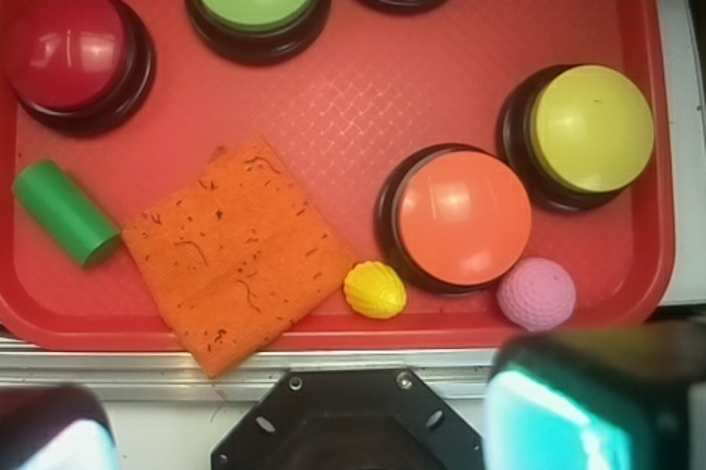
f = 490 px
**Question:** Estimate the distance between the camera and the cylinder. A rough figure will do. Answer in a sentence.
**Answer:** Measured from the camera, the cylinder is 26 centimetres away.

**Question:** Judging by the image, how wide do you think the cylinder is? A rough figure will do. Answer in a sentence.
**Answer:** The real width of the cylinder is roughly 3 centimetres.

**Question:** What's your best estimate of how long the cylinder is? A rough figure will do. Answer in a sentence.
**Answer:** Judging from the image, the cylinder is about 6 centimetres long.

